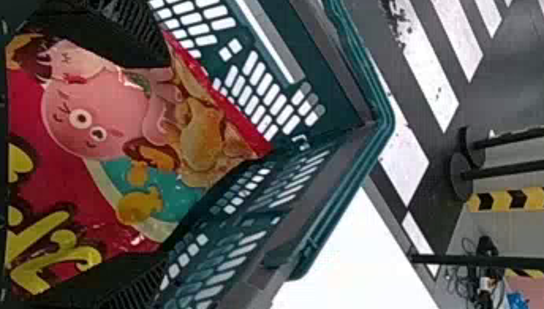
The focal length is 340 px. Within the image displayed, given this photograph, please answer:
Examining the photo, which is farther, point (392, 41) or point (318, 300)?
point (392, 41)

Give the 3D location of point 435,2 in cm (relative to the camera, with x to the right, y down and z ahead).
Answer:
(121.5, -112.9, 246.8)

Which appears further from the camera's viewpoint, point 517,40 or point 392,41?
point 517,40

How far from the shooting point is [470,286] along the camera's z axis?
202.1cm

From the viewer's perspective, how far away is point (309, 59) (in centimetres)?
21.6

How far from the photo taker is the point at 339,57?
0.204 meters

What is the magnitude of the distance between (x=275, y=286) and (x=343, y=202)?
0.180 ft

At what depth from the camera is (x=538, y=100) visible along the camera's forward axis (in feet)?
12.553

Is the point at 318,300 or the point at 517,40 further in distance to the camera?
the point at 517,40

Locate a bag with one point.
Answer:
(79, 209)

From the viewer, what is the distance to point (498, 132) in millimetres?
2834

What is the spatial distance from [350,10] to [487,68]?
6.225 feet

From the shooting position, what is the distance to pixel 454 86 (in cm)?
242.9

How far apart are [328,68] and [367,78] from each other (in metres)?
0.025

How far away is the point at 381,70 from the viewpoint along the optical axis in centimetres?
186.9

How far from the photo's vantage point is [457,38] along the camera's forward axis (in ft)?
8.596

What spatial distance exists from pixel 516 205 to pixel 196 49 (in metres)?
2.334

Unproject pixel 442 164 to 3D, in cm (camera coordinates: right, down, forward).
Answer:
(108.4, 6.1, 211.0)
